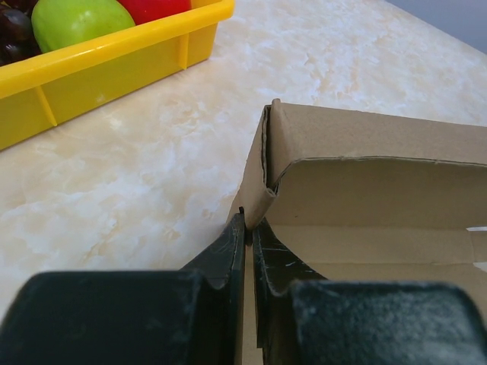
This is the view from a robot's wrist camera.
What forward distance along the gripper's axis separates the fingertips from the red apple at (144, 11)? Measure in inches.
Roughly 7.4in ahead of the tips.
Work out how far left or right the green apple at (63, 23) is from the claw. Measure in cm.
Probably 12.9cm left.
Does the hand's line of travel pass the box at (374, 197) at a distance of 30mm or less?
no
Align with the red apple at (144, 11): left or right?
Hmm, left.
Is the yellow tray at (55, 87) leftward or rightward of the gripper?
The yellow tray at (55, 87)? left.
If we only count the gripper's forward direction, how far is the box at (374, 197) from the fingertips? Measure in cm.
About 3.4cm along the axis.
